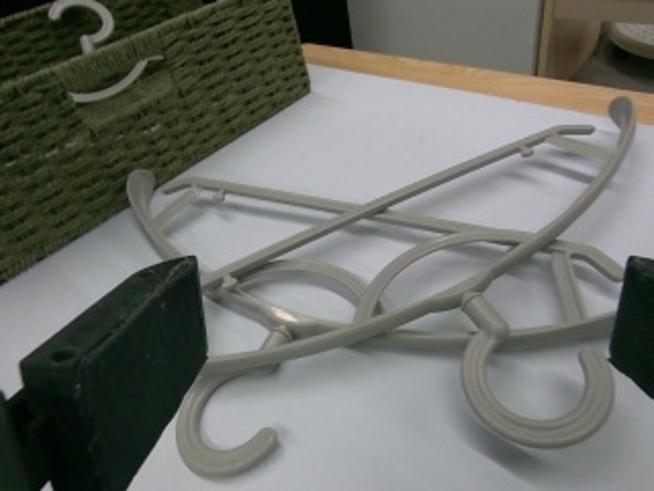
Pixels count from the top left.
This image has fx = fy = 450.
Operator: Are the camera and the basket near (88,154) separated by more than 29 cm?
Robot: Yes.
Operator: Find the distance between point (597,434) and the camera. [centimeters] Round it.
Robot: It's roughly 19 cm from the lens.
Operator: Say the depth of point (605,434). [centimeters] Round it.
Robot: 19 cm, roughly.
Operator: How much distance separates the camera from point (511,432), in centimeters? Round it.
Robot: That's 18 cm.
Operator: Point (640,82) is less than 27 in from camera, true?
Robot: No.
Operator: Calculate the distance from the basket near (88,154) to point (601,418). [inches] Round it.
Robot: Close to 15 in.
